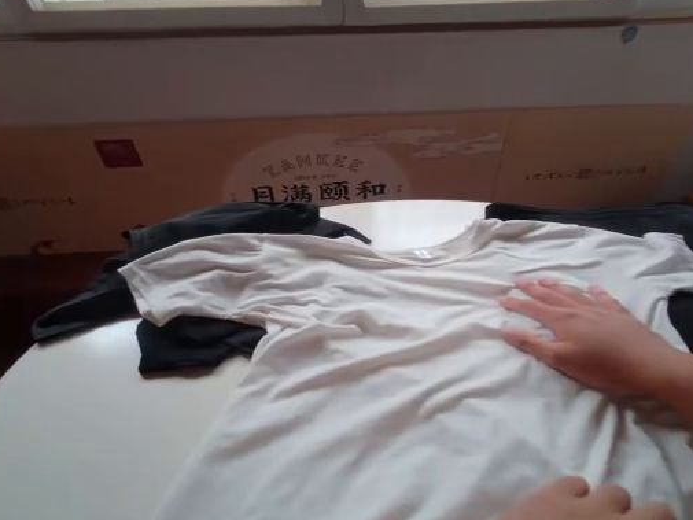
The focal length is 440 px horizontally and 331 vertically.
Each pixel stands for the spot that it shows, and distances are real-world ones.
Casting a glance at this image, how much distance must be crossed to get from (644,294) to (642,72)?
3.946 ft

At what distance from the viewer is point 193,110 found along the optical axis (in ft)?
3.951

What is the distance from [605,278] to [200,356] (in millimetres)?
414

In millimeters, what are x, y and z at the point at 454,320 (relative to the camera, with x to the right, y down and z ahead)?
(107, 79, 426)

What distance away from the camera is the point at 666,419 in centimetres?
31.0

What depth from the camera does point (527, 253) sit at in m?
0.502

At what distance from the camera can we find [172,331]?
43.8 cm

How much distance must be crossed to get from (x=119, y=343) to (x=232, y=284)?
126mm

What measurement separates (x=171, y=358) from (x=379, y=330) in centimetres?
19.5

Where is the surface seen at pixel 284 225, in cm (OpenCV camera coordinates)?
(-7.5, -5.7, 54.3)

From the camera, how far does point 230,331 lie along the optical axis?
0.430 metres

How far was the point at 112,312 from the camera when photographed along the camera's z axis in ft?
1.597

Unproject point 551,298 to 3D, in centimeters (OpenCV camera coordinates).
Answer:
(19.6, 4.9, 40.9)

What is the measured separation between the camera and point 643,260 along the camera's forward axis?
453 mm

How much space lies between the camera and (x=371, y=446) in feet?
1.035

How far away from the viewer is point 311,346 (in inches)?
15.80

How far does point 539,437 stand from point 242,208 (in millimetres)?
448

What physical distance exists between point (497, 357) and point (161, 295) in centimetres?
33.5
